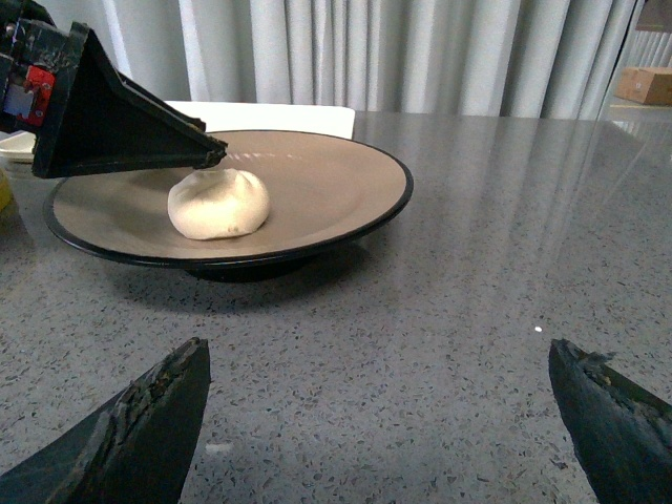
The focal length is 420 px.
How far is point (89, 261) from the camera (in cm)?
27.4
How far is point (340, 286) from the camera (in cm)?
25.4
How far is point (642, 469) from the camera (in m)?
0.073
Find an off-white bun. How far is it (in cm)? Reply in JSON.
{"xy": [215, 204], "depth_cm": 23.4}
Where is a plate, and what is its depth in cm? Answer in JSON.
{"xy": [337, 188], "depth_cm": 30.9}
